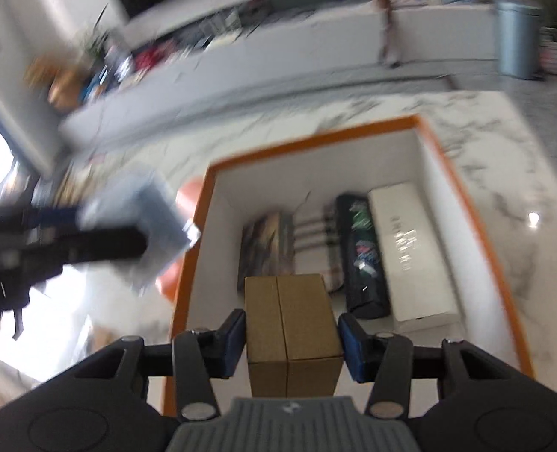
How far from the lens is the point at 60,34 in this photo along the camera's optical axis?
1732 millimetres

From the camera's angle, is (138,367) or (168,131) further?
(168,131)

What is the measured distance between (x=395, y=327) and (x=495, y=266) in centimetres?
12.0

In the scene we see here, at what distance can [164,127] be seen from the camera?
1867 millimetres

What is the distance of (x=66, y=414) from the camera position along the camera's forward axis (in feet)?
0.15

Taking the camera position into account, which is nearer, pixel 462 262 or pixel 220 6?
pixel 462 262

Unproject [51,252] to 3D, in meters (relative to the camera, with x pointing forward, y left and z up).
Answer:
(0.102, 0.088, -0.009)

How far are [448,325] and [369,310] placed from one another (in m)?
0.07

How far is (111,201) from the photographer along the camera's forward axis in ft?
0.48

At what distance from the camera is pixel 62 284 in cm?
48.8

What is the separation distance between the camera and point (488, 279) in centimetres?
17.2

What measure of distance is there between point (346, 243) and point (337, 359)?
0.670ft

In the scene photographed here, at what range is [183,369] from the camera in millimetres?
72

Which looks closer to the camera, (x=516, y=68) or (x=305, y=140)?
(x=305, y=140)

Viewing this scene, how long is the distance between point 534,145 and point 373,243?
31.1 centimetres

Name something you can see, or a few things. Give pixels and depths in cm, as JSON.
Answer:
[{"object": "cardboard box", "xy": [291, 318], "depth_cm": 12.4}, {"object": "orange box", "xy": [487, 254], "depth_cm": 16.8}]

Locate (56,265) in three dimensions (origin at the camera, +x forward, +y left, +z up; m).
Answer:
(0.104, 0.087, -0.014)

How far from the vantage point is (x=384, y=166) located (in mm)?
315
